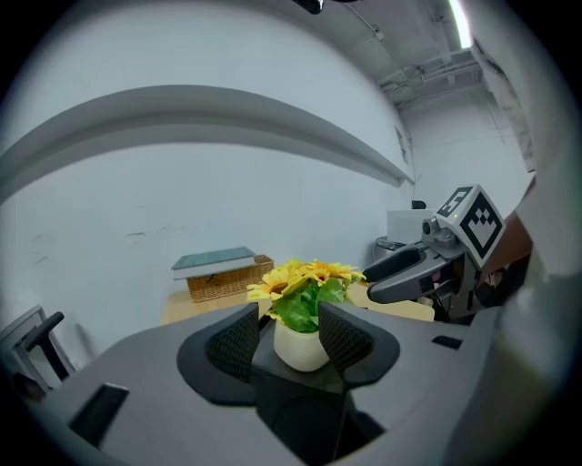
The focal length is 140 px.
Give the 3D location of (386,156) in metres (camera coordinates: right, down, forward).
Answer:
(0.880, -0.724, 1.008)

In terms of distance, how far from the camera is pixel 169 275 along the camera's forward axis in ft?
1.322

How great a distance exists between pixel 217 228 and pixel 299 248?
0.409 metres

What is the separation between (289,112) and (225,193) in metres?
0.473

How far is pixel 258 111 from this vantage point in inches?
18.92

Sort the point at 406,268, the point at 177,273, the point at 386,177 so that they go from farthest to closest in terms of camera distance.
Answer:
the point at 386,177 → the point at 177,273 → the point at 406,268

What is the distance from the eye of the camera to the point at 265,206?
0.602 metres

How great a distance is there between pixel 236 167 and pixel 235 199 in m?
0.139

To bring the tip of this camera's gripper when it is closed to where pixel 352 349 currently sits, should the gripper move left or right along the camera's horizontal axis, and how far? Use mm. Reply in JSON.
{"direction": "right", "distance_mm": 33}

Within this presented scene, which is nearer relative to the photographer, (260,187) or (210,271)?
(210,271)

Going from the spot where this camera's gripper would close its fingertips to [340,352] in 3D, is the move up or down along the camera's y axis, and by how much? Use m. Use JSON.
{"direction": "down", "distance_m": 0.035}

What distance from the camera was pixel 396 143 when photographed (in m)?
1.275

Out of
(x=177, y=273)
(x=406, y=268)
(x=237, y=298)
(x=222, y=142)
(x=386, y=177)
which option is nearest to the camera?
(x=406, y=268)

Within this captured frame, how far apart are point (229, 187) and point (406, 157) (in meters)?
2.513

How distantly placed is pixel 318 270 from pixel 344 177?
901 millimetres

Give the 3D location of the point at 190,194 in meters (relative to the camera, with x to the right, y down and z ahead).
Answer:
(-0.375, -0.151, 0.436)

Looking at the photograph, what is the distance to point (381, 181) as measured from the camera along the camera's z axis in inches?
49.69

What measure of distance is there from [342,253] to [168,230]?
972mm

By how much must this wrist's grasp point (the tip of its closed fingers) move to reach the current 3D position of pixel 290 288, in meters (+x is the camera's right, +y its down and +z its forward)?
(-0.008, 0.016, 0.057)

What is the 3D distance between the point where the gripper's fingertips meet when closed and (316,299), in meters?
0.080

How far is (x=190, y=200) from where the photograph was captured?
0.439 meters

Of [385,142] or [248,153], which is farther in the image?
[385,142]

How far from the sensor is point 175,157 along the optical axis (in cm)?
38.7

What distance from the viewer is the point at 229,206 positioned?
20.46 inches

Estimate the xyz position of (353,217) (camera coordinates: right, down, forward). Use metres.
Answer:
(0.473, -0.124, 0.974)

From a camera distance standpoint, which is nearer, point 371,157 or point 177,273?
point 177,273

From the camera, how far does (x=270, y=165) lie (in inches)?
23.69
